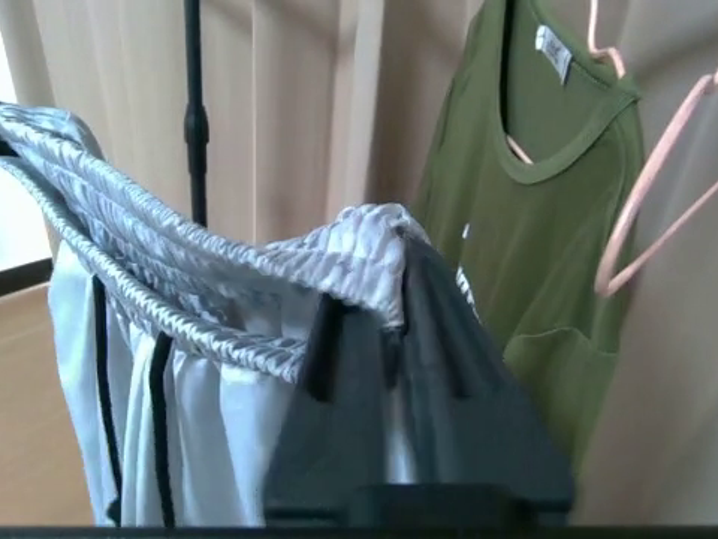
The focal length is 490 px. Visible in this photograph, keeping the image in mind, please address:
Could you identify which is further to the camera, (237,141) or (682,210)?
(237,141)

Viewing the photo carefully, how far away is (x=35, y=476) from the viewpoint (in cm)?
104.0

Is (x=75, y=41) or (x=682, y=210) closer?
(x=682, y=210)

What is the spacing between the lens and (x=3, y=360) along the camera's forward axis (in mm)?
1346

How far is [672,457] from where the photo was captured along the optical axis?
0.558 metres

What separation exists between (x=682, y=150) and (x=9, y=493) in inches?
52.12

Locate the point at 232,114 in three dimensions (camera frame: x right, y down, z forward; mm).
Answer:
(-207, -255, 789)

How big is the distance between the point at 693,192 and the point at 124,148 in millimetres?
893

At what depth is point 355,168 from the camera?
682 millimetres

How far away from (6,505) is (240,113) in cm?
94.3

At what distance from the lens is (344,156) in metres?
0.683

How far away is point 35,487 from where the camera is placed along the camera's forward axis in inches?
40.11

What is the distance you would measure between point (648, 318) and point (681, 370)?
0.219ft

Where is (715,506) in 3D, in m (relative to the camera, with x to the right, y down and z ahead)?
(0.411, 0.273, 0.554)

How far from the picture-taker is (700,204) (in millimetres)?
452

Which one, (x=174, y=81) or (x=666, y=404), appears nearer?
(x=666, y=404)

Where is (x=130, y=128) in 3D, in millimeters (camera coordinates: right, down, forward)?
(-417, -259, 873)

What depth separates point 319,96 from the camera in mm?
635

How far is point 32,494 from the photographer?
1.002 metres

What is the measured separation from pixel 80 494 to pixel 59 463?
0.357 feet

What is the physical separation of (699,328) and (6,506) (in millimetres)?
1261
